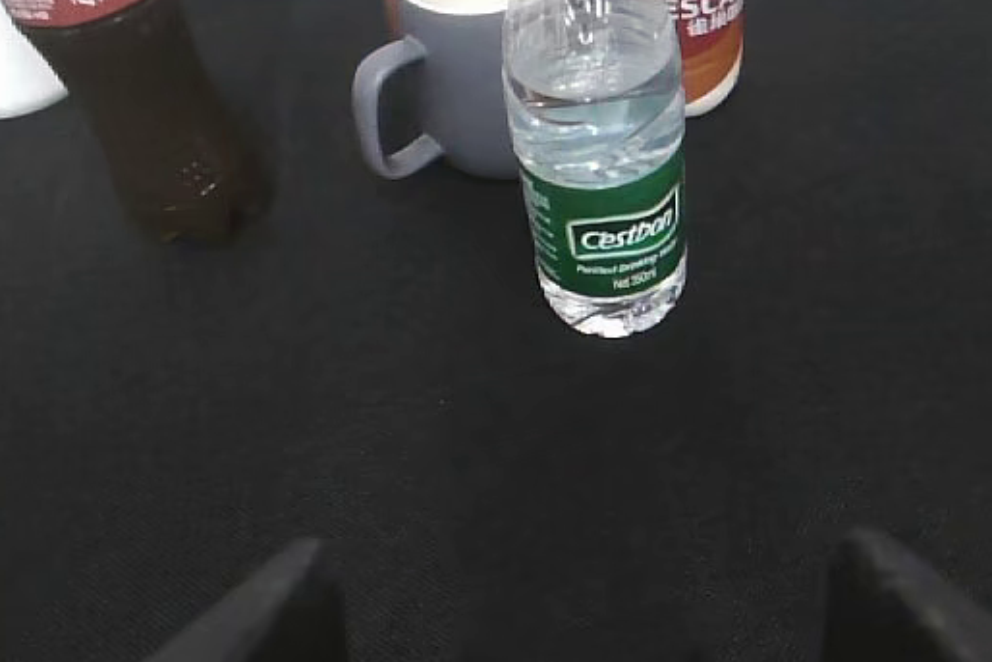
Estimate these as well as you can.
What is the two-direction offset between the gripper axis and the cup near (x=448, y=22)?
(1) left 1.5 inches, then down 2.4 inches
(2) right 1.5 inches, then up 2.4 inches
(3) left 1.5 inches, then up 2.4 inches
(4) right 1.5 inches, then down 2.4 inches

3

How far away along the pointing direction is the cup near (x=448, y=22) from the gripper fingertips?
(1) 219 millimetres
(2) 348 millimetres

1

